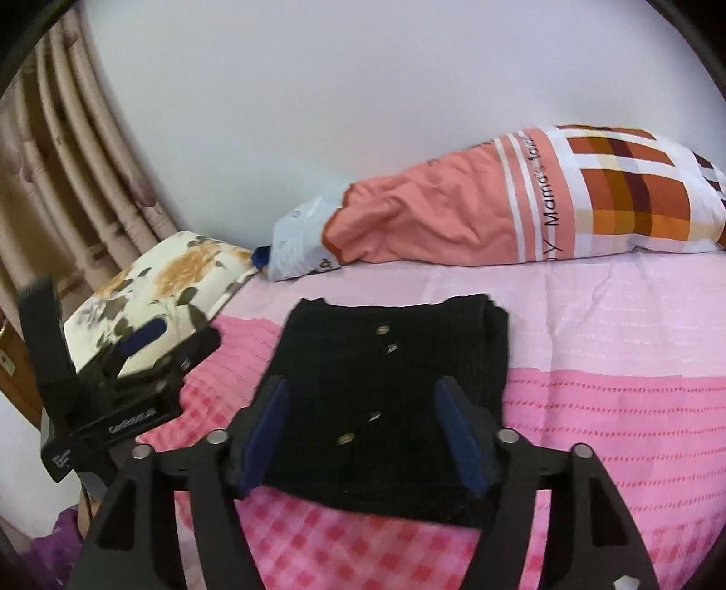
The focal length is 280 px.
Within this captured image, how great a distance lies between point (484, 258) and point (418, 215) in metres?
0.107

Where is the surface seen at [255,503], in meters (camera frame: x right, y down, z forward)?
(-0.103, 0.188, 0.208)

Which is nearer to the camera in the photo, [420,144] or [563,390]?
[563,390]

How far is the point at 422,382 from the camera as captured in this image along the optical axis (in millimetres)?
210

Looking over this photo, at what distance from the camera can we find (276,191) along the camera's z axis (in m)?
0.569

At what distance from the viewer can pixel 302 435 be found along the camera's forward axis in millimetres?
209

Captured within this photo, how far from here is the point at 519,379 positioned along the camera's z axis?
0.210 meters

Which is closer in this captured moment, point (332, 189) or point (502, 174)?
point (502, 174)

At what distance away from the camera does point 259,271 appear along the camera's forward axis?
0.569 metres

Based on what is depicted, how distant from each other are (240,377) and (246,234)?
0.502 metres

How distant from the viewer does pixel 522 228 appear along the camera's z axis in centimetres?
29.4

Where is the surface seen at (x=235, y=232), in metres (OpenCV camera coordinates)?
(-0.357, -0.213, 0.708)

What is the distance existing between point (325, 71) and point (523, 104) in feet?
1.048

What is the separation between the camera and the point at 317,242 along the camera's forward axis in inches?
17.39

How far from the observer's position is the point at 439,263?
37.1 cm

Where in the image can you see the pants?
(390, 359)

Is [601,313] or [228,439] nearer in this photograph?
[228,439]

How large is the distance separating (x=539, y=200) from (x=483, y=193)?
76 millimetres
